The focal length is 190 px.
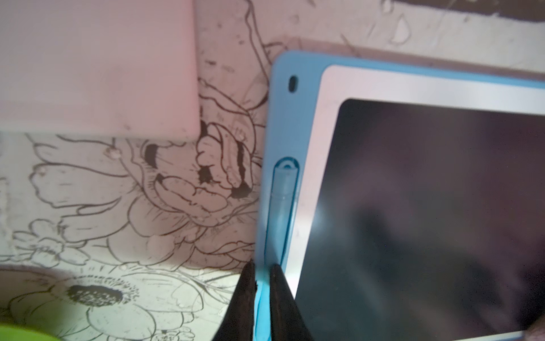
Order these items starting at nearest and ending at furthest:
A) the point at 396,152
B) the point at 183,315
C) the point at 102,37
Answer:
the point at 102,37, the point at 396,152, the point at 183,315

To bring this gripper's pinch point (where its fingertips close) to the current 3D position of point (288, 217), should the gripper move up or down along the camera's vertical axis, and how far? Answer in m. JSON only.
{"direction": "up", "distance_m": 0.030}

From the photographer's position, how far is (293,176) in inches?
2.91

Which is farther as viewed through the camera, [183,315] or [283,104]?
[183,315]

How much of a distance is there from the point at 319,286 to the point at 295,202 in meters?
0.052

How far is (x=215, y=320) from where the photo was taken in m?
0.109

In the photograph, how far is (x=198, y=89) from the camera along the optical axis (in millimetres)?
60

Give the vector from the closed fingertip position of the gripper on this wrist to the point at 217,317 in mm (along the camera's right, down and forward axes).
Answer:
(-26, 30, 13)

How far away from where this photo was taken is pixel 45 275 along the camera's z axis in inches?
3.21

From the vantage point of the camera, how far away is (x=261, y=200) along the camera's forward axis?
0.078m

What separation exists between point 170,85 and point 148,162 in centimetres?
2.7

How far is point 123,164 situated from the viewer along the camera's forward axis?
0.067 meters

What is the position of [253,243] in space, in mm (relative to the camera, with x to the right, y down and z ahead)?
(-5, 34, 89)

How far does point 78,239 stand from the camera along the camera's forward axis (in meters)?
0.077

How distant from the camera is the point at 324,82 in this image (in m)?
0.062

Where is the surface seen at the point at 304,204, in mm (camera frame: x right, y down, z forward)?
(17, 15, 80)

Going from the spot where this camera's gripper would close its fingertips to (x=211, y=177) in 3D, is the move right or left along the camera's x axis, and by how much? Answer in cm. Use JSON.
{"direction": "left", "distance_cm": 2.0}

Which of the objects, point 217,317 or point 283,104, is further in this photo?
point 217,317

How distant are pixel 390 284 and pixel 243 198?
99 millimetres

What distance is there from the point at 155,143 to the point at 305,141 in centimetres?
5.2

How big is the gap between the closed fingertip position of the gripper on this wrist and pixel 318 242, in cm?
3.2

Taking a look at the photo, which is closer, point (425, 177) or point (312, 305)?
point (425, 177)

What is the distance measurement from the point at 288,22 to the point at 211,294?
4.56 inches

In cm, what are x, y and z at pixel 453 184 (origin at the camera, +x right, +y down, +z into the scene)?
(8.3, 0.7, 8.3)

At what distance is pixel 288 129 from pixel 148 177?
5.3 centimetres

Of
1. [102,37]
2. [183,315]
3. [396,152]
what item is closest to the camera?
[102,37]

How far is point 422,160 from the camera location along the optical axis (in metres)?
0.076
